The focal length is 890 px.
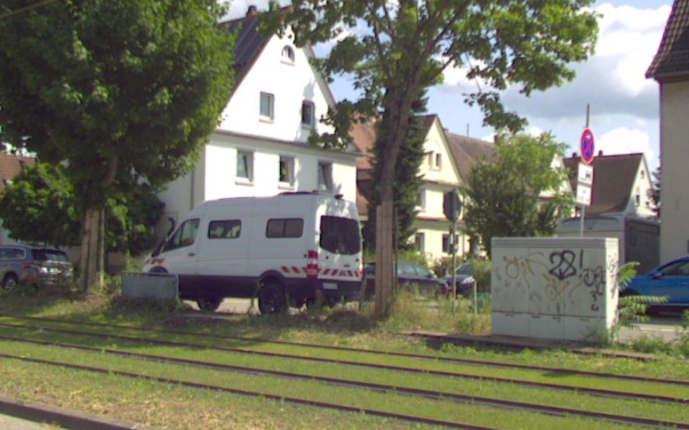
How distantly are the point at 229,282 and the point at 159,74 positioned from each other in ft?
17.1

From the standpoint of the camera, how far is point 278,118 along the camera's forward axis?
41.1 m

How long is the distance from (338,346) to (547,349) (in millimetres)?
3431

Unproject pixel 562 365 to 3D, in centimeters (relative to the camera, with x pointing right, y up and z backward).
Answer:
(306, -207, -1274)

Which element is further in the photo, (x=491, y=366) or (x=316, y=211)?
(x=316, y=211)

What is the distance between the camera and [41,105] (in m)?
21.7

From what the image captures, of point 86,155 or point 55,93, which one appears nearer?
point 55,93

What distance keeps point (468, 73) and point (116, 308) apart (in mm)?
9681

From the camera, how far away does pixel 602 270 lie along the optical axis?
14070 millimetres

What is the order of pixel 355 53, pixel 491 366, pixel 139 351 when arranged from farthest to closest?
1. pixel 355 53
2. pixel 139 351
3. pixel 491 366

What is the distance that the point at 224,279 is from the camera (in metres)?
20.1

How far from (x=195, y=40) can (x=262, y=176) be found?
19.1 m

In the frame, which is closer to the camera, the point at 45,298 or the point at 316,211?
the point at 316,211

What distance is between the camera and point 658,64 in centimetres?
2599

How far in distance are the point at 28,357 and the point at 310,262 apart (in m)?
7.40

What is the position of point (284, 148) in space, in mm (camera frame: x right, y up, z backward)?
(-2881, 2998, -41236)

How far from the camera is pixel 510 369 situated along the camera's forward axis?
12151 millimetres

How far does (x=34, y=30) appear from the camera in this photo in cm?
2148

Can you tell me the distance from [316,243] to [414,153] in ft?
80.0

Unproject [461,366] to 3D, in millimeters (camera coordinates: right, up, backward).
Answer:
(1602, -2041, -12374)

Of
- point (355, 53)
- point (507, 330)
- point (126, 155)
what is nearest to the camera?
point (507, 330)

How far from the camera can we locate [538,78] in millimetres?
18379

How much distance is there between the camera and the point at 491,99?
1780 cm
